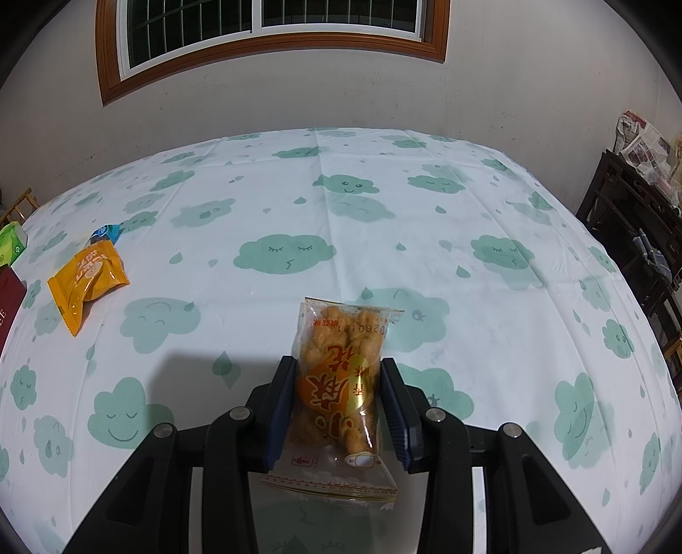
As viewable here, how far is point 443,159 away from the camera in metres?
0.35

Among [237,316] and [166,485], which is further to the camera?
[237,316]

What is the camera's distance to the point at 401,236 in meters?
0.20

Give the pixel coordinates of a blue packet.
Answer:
[106,233]

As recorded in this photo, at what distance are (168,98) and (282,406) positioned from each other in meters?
1.28

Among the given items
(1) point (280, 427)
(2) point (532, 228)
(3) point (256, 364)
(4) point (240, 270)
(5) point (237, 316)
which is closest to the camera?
(1) point (280, 427)

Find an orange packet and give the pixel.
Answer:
(87, 281)

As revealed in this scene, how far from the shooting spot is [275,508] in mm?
77

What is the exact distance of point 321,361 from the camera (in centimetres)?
10.7

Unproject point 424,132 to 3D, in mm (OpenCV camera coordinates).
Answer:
(378, -659, 1018)

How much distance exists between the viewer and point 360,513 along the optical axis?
0.08m

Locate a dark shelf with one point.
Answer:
(632, 239)

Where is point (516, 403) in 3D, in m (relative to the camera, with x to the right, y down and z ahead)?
(0.100, 0.069, 0.112)

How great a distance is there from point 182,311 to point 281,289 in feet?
0.22

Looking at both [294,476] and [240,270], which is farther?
[240,270]

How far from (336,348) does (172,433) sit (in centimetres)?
7.5

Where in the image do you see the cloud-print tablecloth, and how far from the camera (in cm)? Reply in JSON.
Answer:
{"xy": [384, 221], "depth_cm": 21.9}

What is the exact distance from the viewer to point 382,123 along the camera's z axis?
98.5cm

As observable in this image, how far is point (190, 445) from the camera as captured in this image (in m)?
0.06

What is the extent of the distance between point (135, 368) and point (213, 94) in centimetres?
113.7

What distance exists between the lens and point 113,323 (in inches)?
5.32
